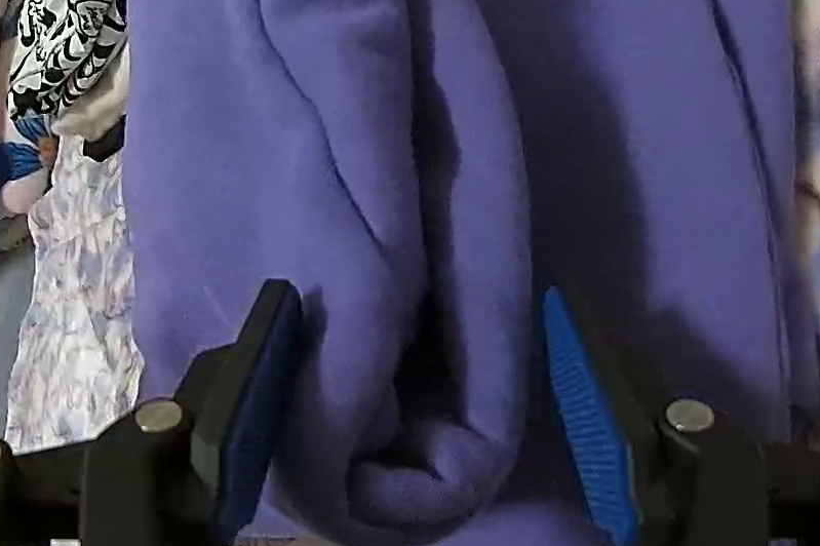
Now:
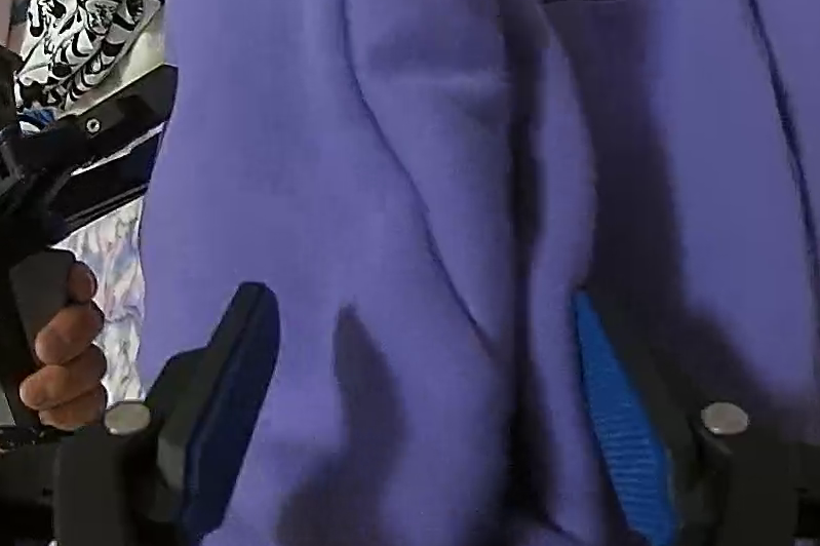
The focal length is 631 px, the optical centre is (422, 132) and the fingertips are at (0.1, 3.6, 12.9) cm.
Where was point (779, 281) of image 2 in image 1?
[731, 195]
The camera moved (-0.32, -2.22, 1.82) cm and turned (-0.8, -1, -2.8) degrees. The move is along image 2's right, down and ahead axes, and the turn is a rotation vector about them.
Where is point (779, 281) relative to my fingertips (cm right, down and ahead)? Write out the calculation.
Match in image 1: (731, 195)
Lens distortion: too large to triangulate
Depth by eye ≈ 13.8 cm
Right of the camera ≈ 9.0 cm
Down from the camera ≈ 3.8 cm
Offset = (right, down, depth) - fingertips = (9.0, 3.8, 13.8) - (0.1, 3.6, 12.9) = (8.9, 0.2, 0.9) cm
Would the fingertips close on that exact spot? no
